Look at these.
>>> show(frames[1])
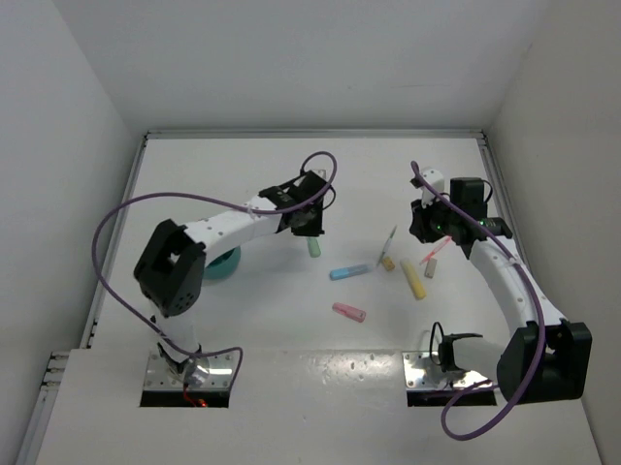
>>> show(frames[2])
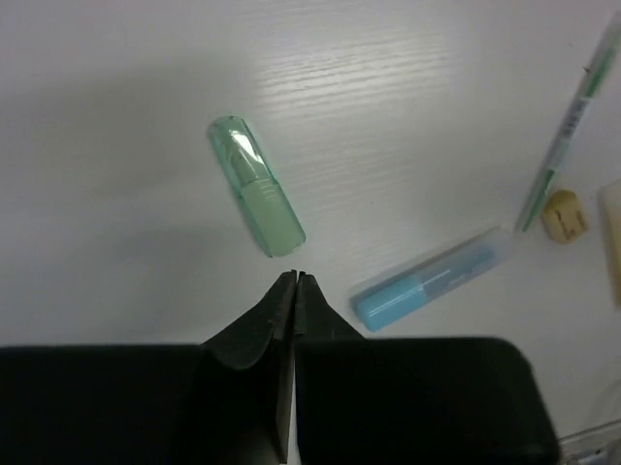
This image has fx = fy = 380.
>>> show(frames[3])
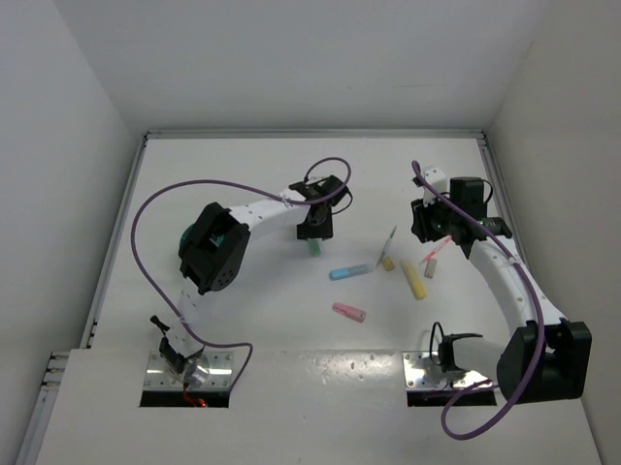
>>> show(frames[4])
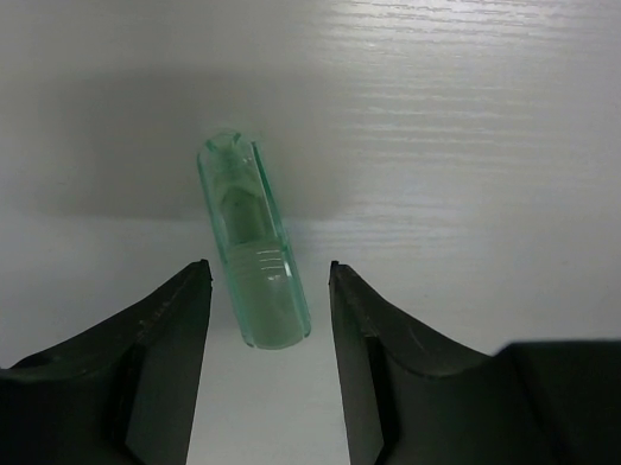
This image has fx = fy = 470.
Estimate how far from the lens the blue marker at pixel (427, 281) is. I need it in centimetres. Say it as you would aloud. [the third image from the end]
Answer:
Twenty-six centimetres
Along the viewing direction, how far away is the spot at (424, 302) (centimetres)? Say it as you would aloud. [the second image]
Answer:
Twenty-six centimetres
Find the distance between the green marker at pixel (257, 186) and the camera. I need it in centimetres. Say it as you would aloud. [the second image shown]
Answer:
Twenty-one centimetres
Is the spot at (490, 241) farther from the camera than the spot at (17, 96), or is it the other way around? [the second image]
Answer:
The spot at (490, 241)
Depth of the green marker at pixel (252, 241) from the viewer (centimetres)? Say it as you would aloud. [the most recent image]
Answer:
Sixteen centimetres
